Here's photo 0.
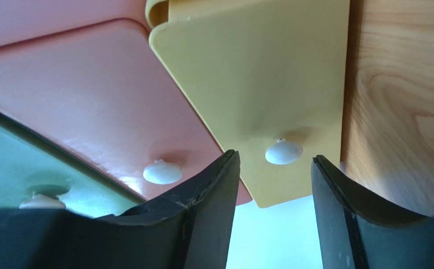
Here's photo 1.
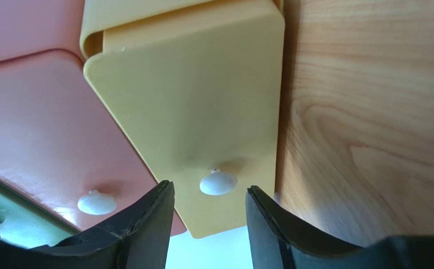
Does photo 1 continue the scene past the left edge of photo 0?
No
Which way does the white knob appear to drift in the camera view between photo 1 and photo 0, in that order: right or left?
Right
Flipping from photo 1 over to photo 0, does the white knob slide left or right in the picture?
Right
